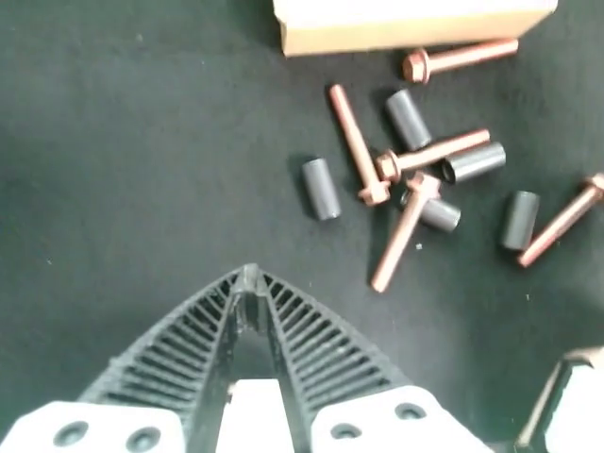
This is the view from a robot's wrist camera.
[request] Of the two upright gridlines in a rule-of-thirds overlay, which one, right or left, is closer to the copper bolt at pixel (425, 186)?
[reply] right
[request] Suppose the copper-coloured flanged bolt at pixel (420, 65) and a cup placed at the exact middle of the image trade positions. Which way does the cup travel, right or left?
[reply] right
